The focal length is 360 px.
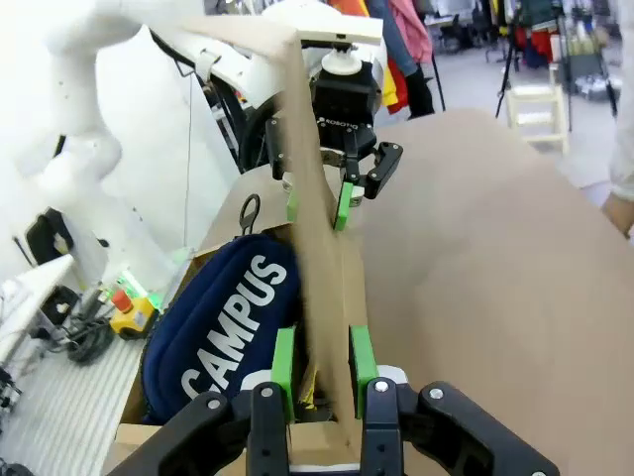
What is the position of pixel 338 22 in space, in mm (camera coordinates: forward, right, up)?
(285, 19, 205)

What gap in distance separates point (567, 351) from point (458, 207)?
10.00 inches

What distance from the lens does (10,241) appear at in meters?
1.868

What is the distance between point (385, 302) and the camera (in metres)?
0.361

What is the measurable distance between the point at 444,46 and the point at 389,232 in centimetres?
605.9

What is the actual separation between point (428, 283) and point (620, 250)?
22.5cm

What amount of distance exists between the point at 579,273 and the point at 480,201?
0.180 m

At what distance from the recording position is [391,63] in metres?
1.501

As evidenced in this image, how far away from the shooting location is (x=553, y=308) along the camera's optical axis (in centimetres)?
27.5

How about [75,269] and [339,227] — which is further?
[75,269]

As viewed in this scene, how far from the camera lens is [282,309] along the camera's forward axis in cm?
30.4

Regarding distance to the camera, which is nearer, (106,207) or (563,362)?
(563,362)

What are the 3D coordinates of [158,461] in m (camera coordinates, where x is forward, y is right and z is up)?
(0.081, -0.045, -0.060)

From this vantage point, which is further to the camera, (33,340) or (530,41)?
(530,41)

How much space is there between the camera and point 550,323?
0.266 meters

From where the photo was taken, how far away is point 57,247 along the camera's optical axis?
67.82 inches

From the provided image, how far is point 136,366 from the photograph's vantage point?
604 mm

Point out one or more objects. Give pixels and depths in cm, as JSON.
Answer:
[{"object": "blue pouch", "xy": [223, 321], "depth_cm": 27.7}]
